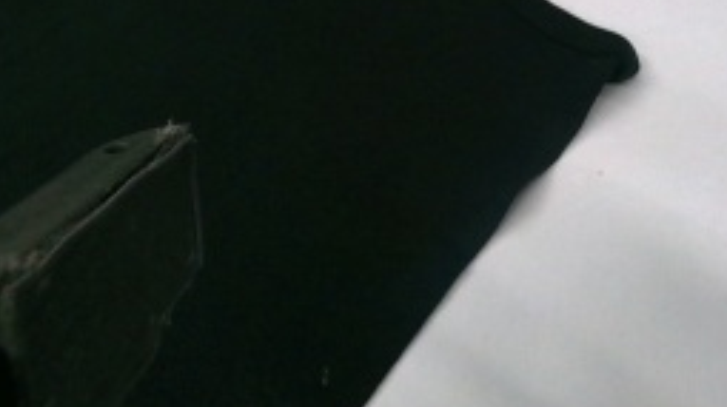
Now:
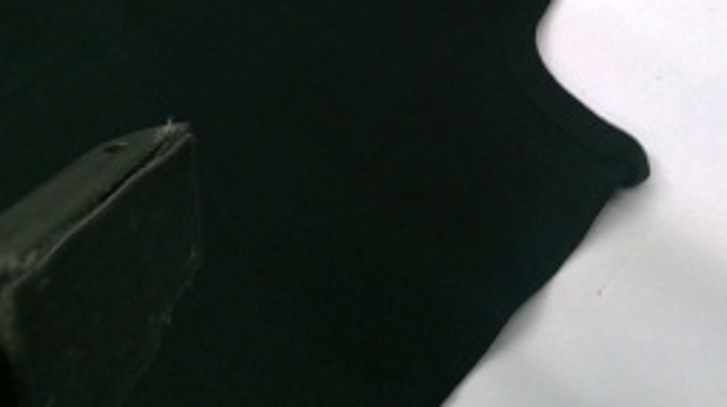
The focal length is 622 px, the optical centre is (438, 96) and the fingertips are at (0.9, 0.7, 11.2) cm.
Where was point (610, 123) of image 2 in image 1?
[598, 27]
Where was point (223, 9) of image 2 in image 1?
out of view
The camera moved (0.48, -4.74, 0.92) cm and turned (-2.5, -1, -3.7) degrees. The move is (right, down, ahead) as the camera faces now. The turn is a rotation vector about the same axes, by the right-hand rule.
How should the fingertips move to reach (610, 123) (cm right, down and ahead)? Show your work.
In image 1: (598, 27)
Lens distortion: small
Corrected for the turn = (598, 27) rotated by (2.5, 1, 3.7) degrees = (616, 10)
Disparity in y = 10 - 123 = -113 px
Pixels from centre = 10 - 96 = -86 px
Depth = (focal length * move down - pixels from centre * move ahead) / disparity = (622 * (-4.74) - (-86) * 0.92) / (-113) = (-2948.28 - (-79.12)) / (-113) = -2869.16 / (-113) = 25.4 cm
Right of the camera = (x - centre x) * depth / focal length = (610 - 438) * 25.4 / 622 = 7.0 cm
Down from the camera = (y - centre y) * depth / focal length = (123 - 96) * 25.4 / 622 = 1.1 cm
Offset = (right, down, depth) - fingertips = (7.0, 1.1, 25.4) - (0.9, 0.7, 11.2) = (6.1, 0.4, 14.2) cm
Between the fingers? no
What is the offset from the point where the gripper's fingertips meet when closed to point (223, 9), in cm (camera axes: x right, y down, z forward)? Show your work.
In image 1: out of view, so can't triangulate
Depth by eye: about 33.5 cm
Right of the camera = (x - centre x) * depth / focal length = (223 - 438) * 33.5 / 622 = -11.6 cm
Down from the camera = (y - centre y) * depth / focal length = (9 - 96) * 33.5 / 622 = -4.7 cm
Offset = (right, down, depth) - fingertips = (-11.6, -4.7, 33.5) - (0.9, 0.7, 11.2) = (-12.5, -5.4, 22.3) cm
Between the fingers? no
